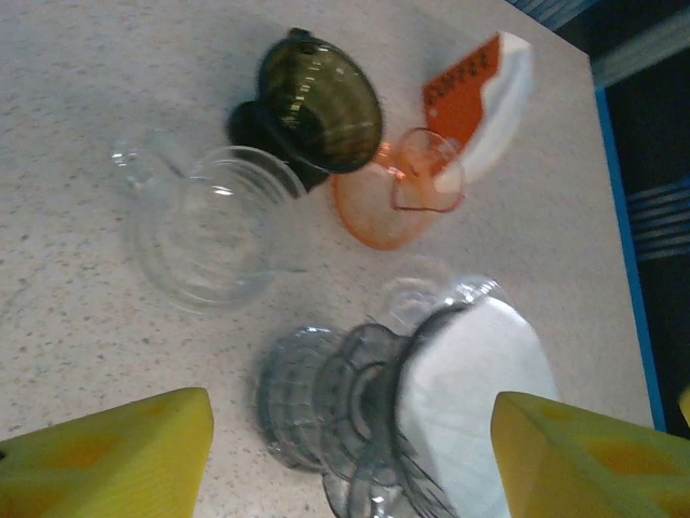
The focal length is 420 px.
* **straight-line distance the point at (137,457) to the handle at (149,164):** 286 mm
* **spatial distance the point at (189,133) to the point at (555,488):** 333 mm
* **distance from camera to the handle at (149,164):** 307 mm
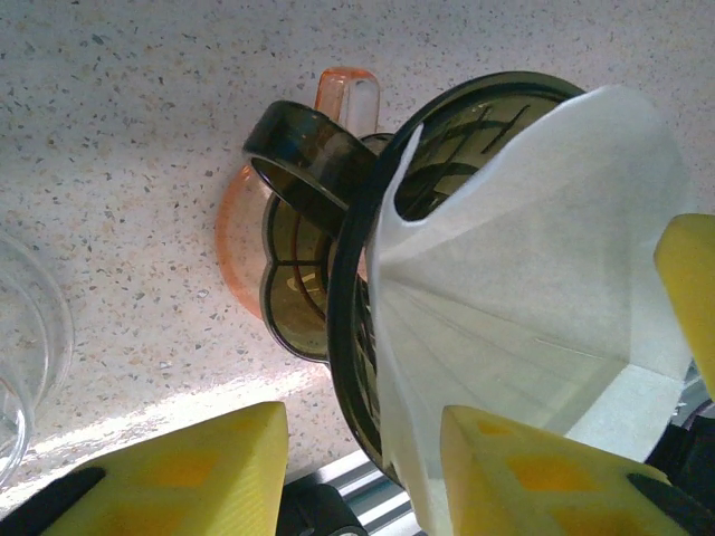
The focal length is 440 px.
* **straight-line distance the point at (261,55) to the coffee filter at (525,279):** 183 mm
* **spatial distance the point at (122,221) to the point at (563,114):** 195 mm
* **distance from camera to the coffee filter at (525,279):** 130 mm
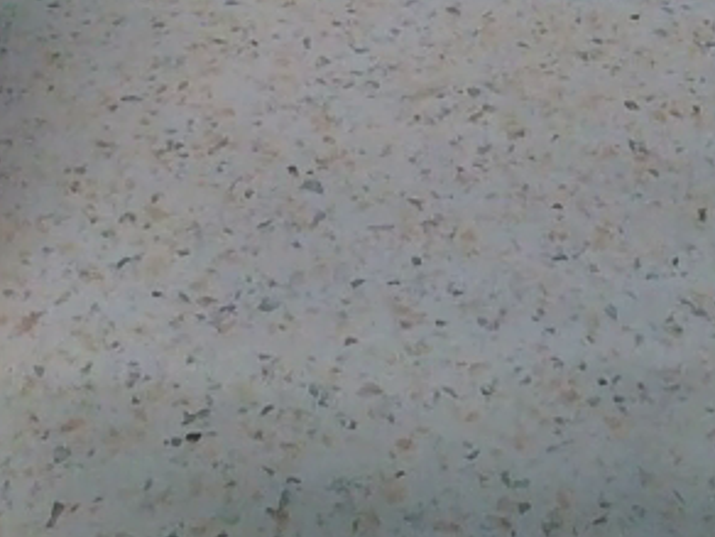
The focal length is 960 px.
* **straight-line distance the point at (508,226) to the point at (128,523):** 106 mm
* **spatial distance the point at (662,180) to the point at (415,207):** 64 mm
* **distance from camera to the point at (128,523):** 177 mm
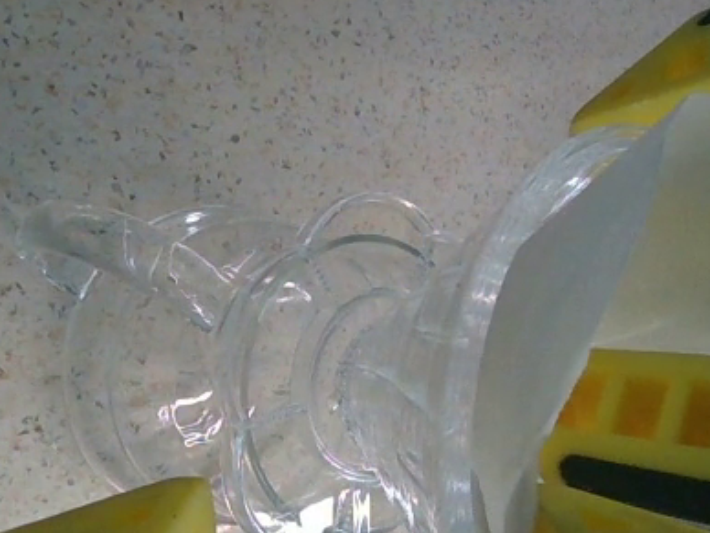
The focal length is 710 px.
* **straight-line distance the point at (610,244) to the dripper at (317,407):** 208 mm
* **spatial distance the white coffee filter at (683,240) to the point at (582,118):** 42 mm
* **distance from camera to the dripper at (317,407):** 284 mm
